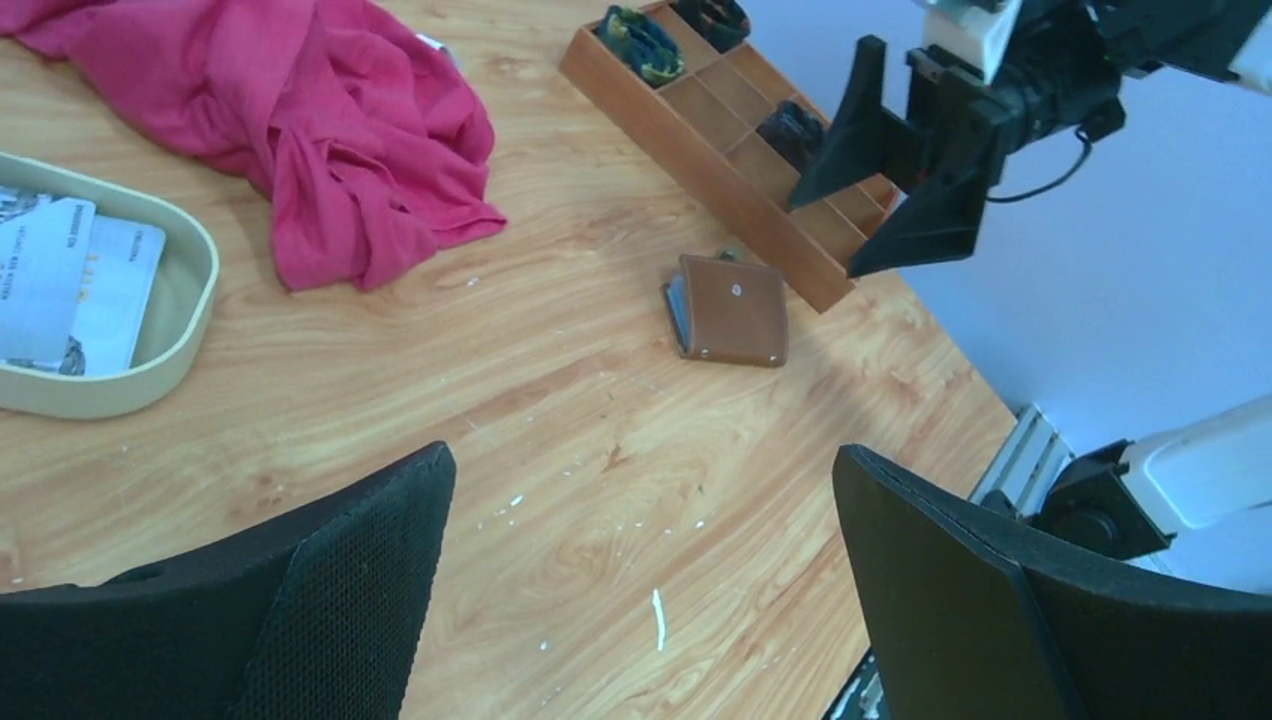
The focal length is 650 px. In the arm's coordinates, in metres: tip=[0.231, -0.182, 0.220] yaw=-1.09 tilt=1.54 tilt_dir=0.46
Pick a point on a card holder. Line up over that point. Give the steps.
Card holder: at (726, 296)
Spot straight below the gripper: (419, 651)
Gap right in the picture: about 0.171 m
Gap up in the picture: about 0.285 m
Picture right, in the arm's axes = (cos(yaw), sin(yaw)) = (cos(-1.09), sin(-1.09)) = (0.462, -0.887)
Picture up, in the arm's axes = (-sin(yaw), cos(yaw)) = (0.887, 0.462)
Move = gap right * picture right + gap up * picture up = 0.171 * (0.462, -0.887) + 0.285 * (0.887, 0.462) = (0.332, -0.020) m
Goal = tip + move = (0.231, -0.182) + (0.332, -0.020) = (0.563, -0.202) m
Length of the move = sqrt(0.332^2 + (-0.020)^2) = 0.333 m
Already lined up (within 0.02 m)? 0.333 >= 0.02, so no
